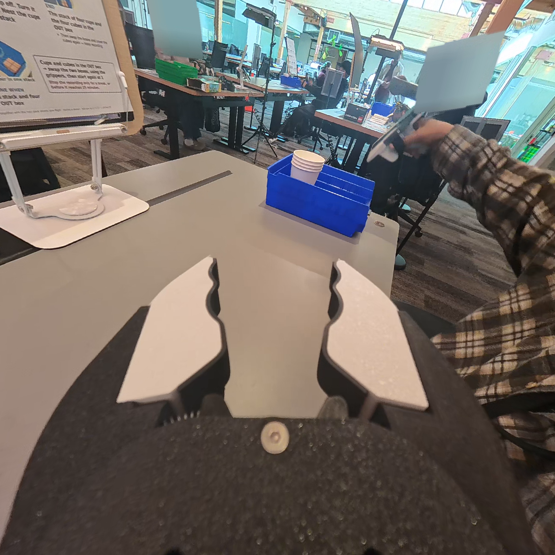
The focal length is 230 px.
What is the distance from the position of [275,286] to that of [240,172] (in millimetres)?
560

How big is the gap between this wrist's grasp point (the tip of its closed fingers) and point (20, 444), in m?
0.304

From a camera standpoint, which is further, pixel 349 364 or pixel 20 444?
pixel 20 444

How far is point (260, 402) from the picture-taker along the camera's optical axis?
0.291 m

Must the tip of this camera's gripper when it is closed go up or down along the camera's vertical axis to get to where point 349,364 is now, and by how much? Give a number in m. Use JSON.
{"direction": "down", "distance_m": 0.036}

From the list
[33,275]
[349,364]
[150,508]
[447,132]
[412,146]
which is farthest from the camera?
[412,146]

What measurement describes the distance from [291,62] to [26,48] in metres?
4.837

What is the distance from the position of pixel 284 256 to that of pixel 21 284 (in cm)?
43.2

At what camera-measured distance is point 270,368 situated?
1.066 feet

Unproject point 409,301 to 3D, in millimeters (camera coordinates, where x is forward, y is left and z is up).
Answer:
(1677, -953, -174)

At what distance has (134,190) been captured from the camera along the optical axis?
0.587 metres

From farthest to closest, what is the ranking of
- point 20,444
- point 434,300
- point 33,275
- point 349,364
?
point 434,300, point 33,275, point 20,444, point 349,364

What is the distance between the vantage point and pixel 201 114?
281.0 cm

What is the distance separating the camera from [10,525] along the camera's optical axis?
0.041 metres

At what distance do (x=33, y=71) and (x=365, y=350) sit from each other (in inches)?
21.18

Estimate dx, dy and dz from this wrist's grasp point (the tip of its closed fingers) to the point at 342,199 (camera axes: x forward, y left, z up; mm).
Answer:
(437, -163, 184)

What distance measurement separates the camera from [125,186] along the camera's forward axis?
0.595 meters

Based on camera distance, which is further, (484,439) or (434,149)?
(434,149)

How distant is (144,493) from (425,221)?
3.433 metres

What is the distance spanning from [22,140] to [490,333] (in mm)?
764

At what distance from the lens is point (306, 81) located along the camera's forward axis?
12.625ft

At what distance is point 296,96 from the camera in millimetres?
3847

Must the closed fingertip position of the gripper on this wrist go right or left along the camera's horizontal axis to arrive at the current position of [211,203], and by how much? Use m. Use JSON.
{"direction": "left", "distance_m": 0.175}

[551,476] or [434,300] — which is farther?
[434,300]

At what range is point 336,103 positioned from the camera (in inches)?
146.39

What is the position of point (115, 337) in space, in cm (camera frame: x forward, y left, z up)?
(7.6, 5.3, -1.9)

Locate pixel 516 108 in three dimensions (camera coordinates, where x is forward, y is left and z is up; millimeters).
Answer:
(4014, -4128, 2917)
